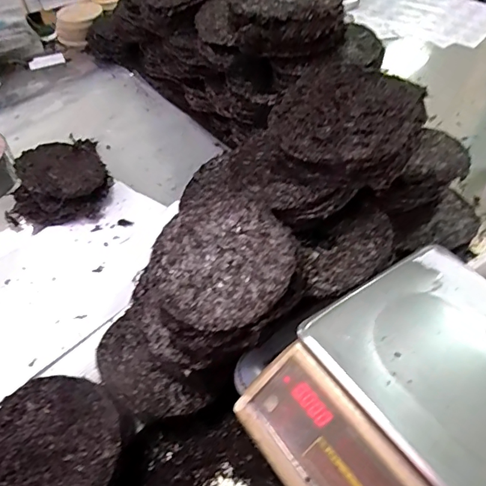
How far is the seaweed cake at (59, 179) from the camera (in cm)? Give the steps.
Edge pixels: (18, 185), (112, 185)
True span ≈ 21.5 cm
Span in pixels = 112 − 18 = 94 px
Focal length ≈ 460 px
Depth = focal length × true span ÷ span in pixels = 460 × 21.5 ÷ 94 = 105.2 cm
